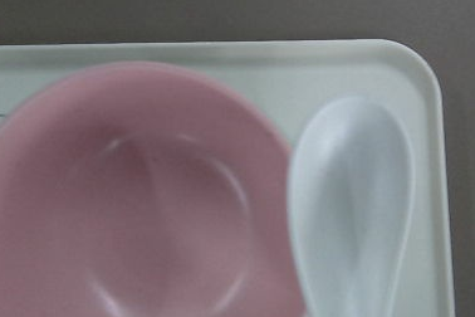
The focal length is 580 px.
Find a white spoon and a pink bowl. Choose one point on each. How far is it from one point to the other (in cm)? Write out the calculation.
White spoon: at (349, 183), depth ~ 16.4 cm
Pink bowl: at (128, 283), depth ~ 26.7 cm
Gap in the image plane ~ 10.9 cm
Depth gap = 26.7 - 16.4 = 10.3 cm
Total distance = sqrt(gap in the image plane**2 + depth gap**2) = sqrt(10.9**2 + 10.3**2) = 15.0 cm
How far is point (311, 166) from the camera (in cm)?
16.3
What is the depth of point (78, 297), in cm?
25.6
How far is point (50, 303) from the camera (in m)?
0.244
